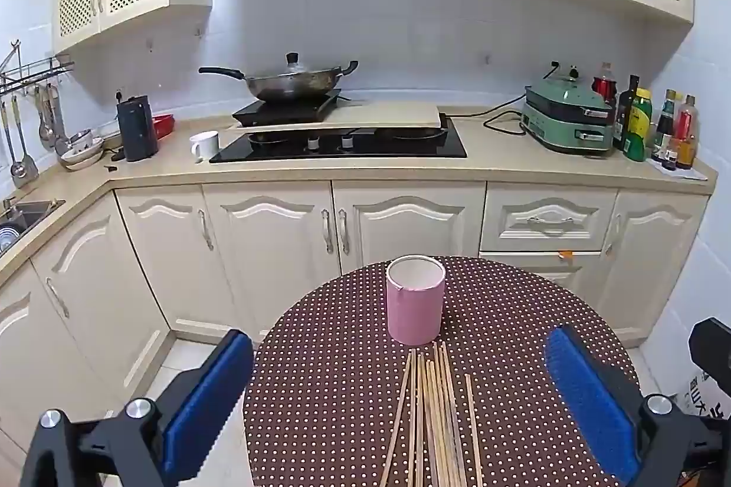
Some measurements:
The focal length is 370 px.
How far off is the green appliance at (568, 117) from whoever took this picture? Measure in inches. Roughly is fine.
About 37 in from the camera.

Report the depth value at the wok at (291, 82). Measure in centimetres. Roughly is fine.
About 97 cm from the camera.

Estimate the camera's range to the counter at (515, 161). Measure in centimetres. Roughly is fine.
I'd say 92 cm.

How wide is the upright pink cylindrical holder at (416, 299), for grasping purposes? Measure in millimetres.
Just about 77 mm.

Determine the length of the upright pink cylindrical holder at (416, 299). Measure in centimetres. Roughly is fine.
It's about 13 cm long.

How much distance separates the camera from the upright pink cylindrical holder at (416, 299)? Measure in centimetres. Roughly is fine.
Depth: 46 cm.

